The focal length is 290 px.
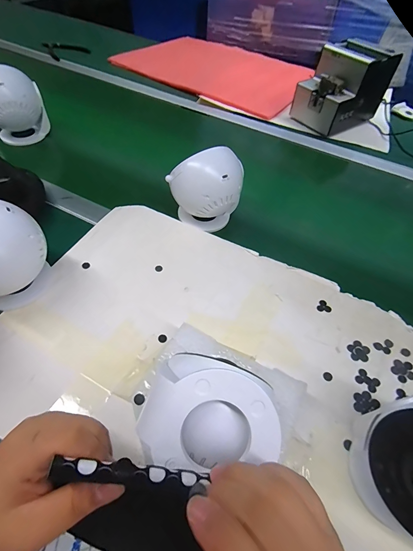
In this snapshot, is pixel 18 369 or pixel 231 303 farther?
pixel 231 303

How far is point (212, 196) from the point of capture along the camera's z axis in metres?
0.407

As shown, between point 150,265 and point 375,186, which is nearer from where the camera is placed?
point 150,265

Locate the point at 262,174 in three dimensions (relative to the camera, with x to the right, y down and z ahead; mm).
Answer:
(228, -412, 1195)

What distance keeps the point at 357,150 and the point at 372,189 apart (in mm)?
514

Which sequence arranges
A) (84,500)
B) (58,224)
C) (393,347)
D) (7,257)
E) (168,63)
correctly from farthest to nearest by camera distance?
(168,63)
(58,224)
(393,347)
(7,257)
(84,500)

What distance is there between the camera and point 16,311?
0.367 m

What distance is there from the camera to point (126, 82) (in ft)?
2.723

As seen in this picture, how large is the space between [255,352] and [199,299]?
101 millimetres

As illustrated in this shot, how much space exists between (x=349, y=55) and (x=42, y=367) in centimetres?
81.7

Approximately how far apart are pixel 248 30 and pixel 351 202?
704mm

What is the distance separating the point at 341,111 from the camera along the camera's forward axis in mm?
656

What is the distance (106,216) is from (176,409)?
0.362 m

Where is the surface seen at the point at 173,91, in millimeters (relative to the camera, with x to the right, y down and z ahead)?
(-94, -515, 820)

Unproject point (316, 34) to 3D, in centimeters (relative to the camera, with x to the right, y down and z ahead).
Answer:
(34.0, -74.5, 90.8)

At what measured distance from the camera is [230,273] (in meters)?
0.425

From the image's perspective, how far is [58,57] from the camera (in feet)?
2.877

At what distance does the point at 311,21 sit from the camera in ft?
2.904

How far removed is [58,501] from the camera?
0.166 m

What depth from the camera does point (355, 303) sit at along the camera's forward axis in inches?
15.81

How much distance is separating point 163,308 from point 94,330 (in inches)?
3.47

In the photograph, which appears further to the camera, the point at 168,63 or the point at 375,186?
the point at 375,186

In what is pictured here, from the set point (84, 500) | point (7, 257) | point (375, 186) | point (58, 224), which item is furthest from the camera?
point (375, 186)
